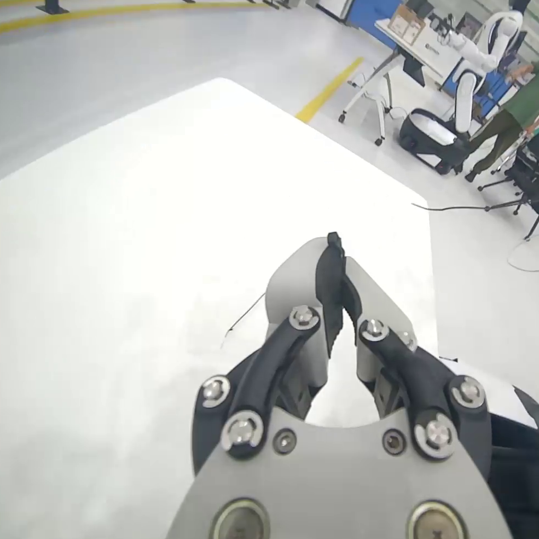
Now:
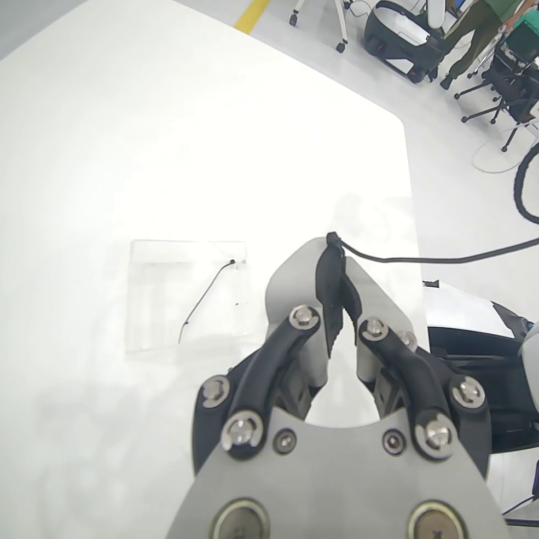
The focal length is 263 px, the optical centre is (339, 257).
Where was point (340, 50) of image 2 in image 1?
[378, 143]
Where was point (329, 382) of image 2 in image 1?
[343, 414]
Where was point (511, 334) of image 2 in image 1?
[534, 424]
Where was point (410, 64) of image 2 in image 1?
[438, 159]
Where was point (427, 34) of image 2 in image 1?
[454, 137]
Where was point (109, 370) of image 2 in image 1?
[162, 356]
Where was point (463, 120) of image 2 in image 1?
[486, 209]
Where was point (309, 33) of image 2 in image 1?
[353, 129]
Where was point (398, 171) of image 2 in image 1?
[421, 240]
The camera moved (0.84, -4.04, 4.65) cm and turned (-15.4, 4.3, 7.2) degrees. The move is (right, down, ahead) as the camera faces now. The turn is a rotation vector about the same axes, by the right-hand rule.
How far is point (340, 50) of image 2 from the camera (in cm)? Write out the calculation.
In image 1: (378, 143)
Lens distortion: too large to triangulate
Depth ≈ 188.0 cm
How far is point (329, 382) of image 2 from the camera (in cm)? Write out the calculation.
In image 1: (343, 414)
Lens distortion: small
Without the rotation = (343, 414) rotated by (15.4, -4.3, -7.2) degrees = (337, 329)
Disparity in y = 329 - 382 = -53 px
Pixels from centre = 329 - 257 = 72 px
Depth = (focal length · move down - pixels from centre · move ahead) / disparity = (263 · (-4.04) - 72 · 4.65) / (-53) = (-1062.52 - 334.8) / (-53) = -1397.32 / (-53) = 26.4 cm
